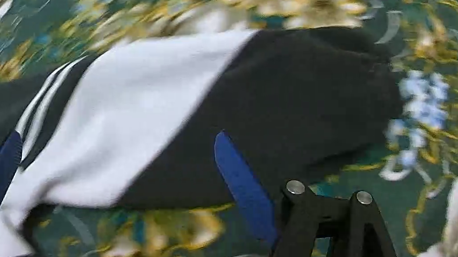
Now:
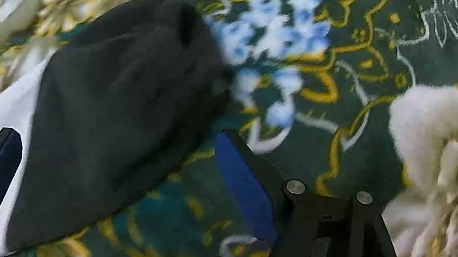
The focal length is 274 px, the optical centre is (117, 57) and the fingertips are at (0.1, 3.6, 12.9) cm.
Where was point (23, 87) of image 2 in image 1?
[212, 45]
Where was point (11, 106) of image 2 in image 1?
[190, 56]
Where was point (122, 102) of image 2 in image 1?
[349, 108]
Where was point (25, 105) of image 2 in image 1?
[209, 64]
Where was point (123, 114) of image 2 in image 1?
[344, 118]
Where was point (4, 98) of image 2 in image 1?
[177, 45]
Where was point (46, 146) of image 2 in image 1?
[234, 111]
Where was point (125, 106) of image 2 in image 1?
[349, 112]
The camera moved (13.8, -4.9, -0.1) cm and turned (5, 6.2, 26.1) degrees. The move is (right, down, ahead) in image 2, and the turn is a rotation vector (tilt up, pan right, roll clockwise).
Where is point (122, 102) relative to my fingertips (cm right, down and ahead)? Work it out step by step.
In image 1: (349, 108)
Lens distortion: too large to triangulate
Estimated depth: about 16.2 cm
Right of the camera = (x - centre x) * depth / focal length = (122 - 117) * 16.2 / 274 = 0.3 cm
Down from the camera = (y - centre y) * depth / focal length = (102 - 57) * 16.2 / 274 = 2.7 cm
Offset = (right, down, depth) - fingertips = (0.3, 2.7, 16.2) - (0.1, 3.6, 12.9) = (0.2, -0.9, 3.3) cm
Between the fingers? no
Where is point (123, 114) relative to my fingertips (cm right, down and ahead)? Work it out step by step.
In image 1: (344, 118)
Lens distortion: too large to triangulate
Estimated depth: about 16.2 cm
Right of the camera = (x - centre x) * depth / focal length = (123 - 117) * 16.2 / 274 = 0.4 cm
Down from the camera = (y - centre y) * depth / focal length = (114 - 57) * 16.2 / 274 = 3.4 cm
Offset = (right, down, depth) - fingertips = (0.4, 3.4, 16.2) - (0.1, 3.6, 12.9) = (0.3, -0.2, 3.3) cm
Between the fingers? no
